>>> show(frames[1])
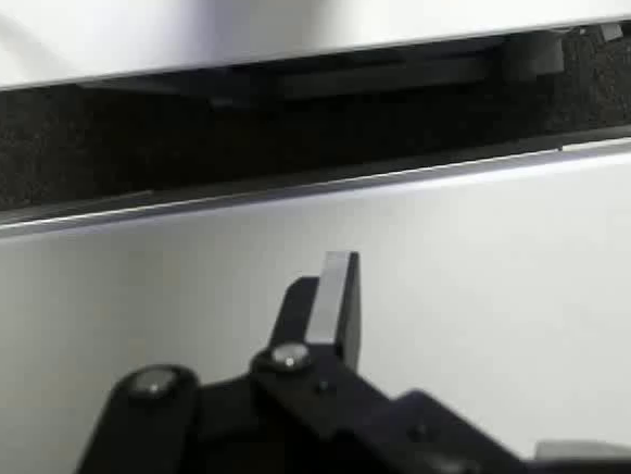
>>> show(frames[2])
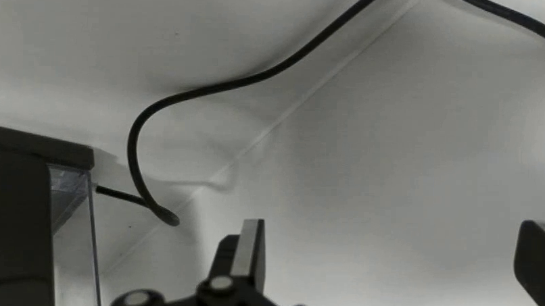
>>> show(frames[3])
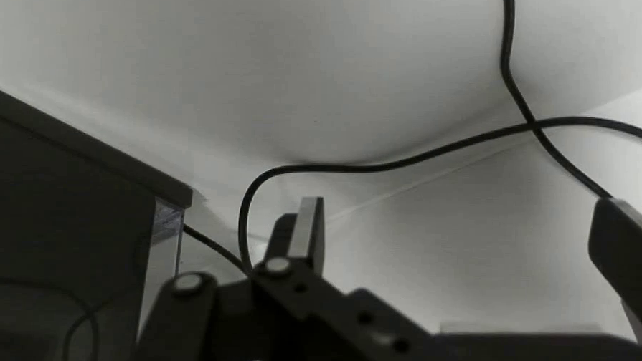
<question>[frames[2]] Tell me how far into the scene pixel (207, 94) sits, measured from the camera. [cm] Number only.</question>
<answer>41.1</answer>
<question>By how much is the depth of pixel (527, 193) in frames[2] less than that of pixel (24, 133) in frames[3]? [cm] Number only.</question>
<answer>7.3</answer>
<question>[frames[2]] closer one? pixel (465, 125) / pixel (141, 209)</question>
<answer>pixel (465, 125)</answer>
